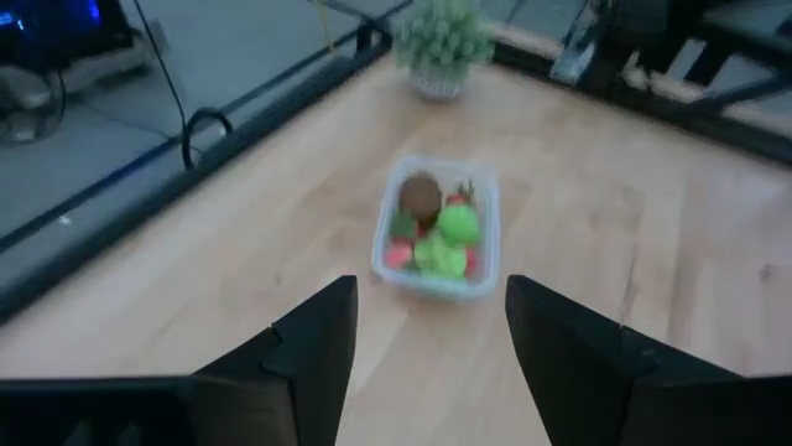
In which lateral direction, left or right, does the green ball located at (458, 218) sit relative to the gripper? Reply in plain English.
Right for the green ball located at (458, 218).
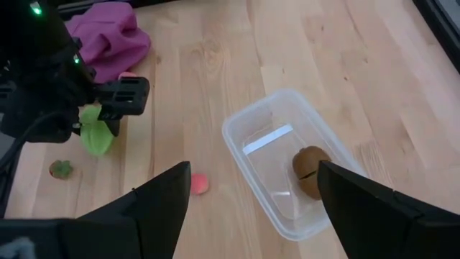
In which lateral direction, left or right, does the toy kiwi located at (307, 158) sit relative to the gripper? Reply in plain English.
Right for the toy kiwi located at (307, 158).
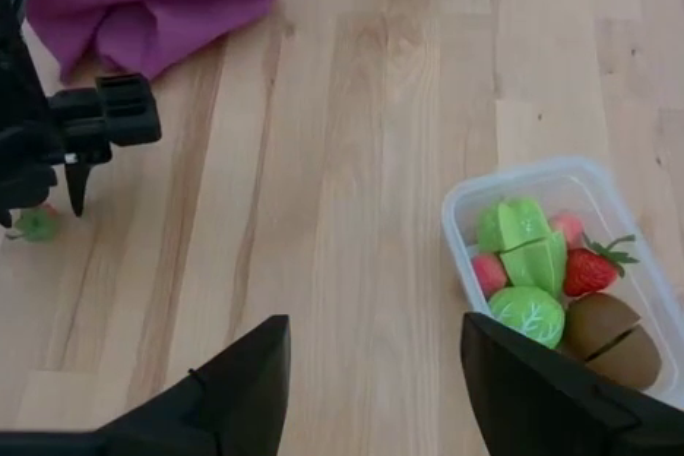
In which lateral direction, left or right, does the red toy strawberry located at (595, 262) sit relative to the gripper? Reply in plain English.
Right for the red toy strawberry located at (595, 262).
